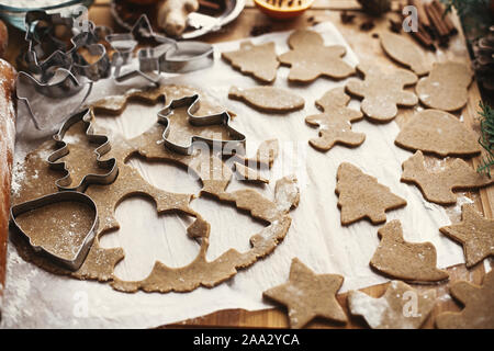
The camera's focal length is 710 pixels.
The gingerbread star cookie at pixel (393, 307) is at a depth of 597 millimetres.
